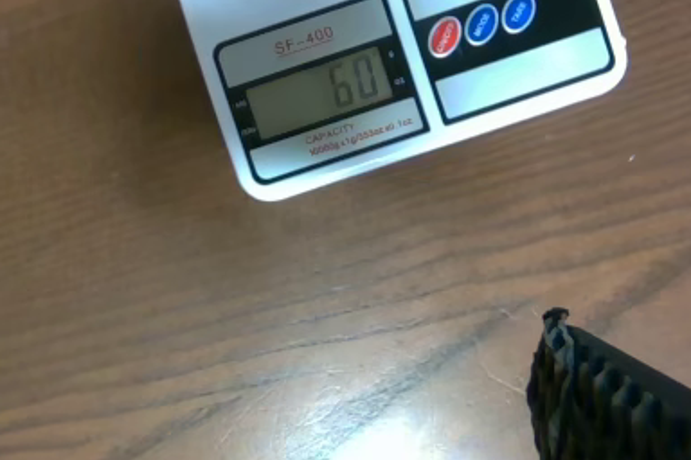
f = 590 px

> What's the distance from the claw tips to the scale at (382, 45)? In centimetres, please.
About 15.0 centimeters.
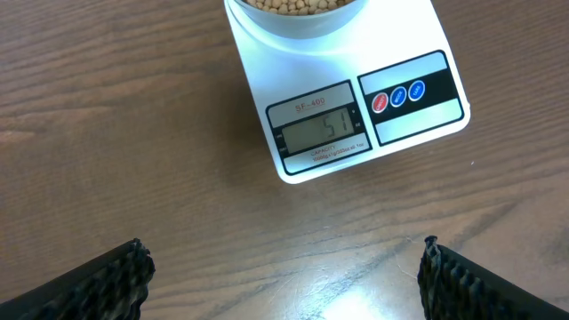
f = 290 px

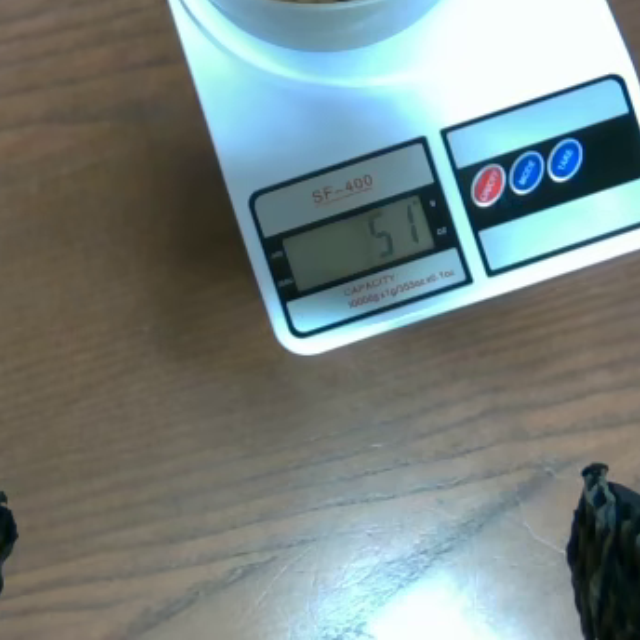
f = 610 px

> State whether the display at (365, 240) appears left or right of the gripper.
Right.
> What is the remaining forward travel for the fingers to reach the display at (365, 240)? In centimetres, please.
About 13.5 centimeters.
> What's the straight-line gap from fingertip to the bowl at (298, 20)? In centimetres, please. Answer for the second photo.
About 14.2 centimeters.
